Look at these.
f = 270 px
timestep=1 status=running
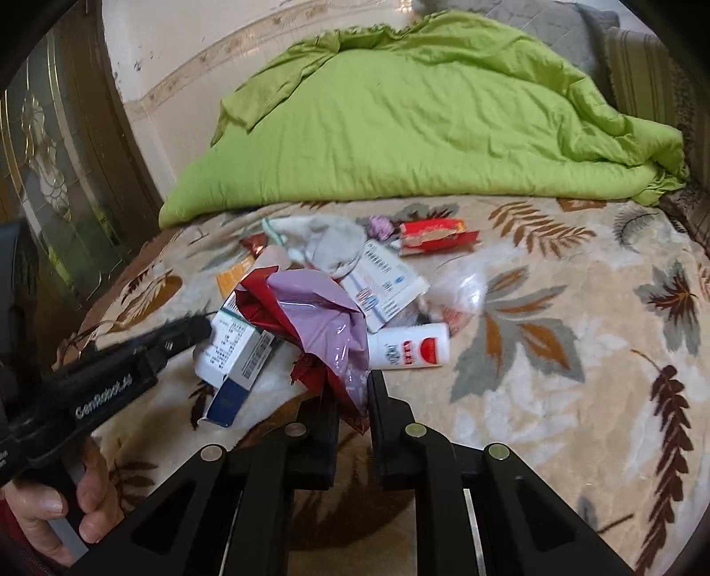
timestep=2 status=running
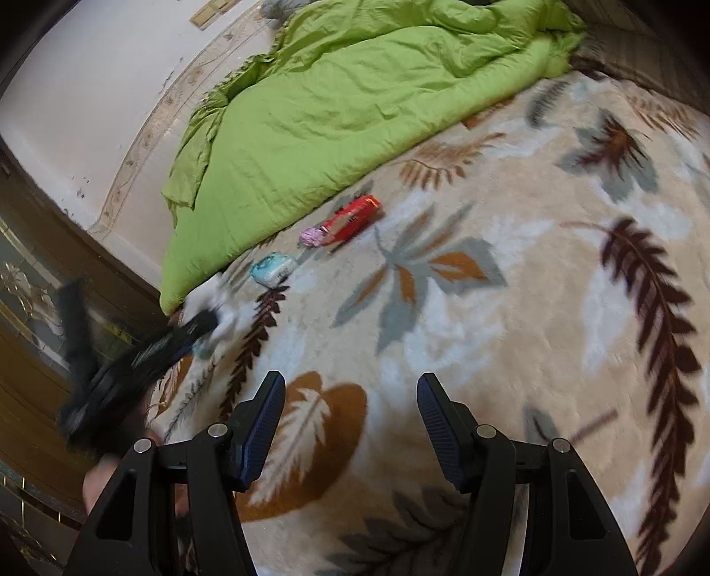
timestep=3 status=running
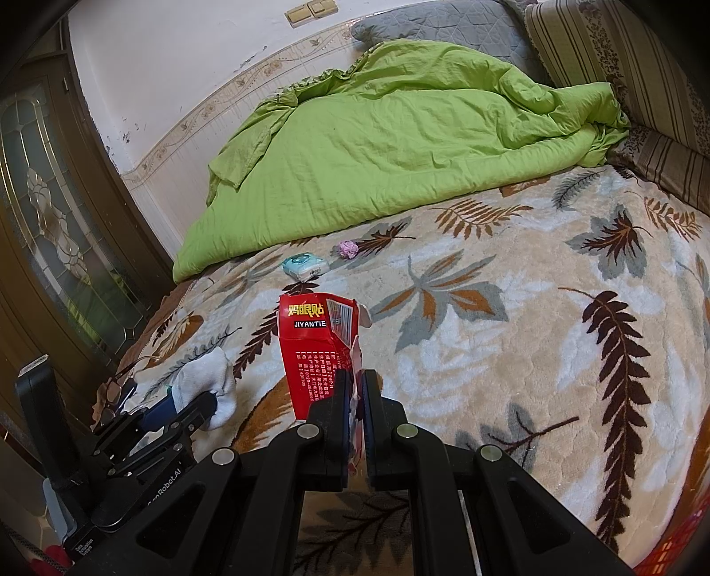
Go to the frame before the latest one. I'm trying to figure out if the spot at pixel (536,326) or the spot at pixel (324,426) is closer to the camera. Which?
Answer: spot at pixel (536,326)
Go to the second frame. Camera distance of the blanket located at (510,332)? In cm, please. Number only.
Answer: 14.3
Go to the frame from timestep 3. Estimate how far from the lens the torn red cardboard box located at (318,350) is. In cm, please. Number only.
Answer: 14.1
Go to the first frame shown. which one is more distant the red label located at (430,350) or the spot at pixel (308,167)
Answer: spot at pixel (308,167)
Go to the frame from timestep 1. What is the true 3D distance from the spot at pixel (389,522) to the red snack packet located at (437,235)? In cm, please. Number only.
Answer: 23.8
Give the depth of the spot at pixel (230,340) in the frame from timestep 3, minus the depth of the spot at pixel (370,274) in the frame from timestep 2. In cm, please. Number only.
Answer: 9.3
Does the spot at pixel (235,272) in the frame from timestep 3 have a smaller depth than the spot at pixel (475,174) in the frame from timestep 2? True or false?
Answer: false
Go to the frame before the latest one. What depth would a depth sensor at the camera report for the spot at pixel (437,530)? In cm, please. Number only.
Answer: 9.9
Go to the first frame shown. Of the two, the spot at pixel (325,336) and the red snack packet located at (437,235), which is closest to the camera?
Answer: spot at pixel (325,336)
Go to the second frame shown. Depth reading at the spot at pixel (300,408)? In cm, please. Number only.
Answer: 21.6
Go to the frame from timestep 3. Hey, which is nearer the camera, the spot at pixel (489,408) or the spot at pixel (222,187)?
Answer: spot at pixel (489,408)
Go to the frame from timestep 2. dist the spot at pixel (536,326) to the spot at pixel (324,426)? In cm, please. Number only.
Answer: 16.1
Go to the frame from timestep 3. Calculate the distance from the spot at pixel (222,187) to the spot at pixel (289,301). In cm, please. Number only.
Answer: 67.9
